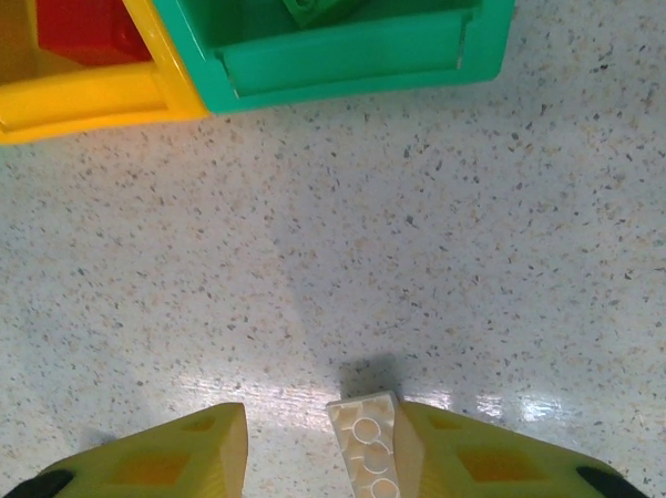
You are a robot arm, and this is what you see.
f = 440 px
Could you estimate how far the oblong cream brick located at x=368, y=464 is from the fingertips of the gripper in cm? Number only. 13.5
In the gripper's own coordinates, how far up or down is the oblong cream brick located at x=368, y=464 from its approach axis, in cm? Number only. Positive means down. 10.8
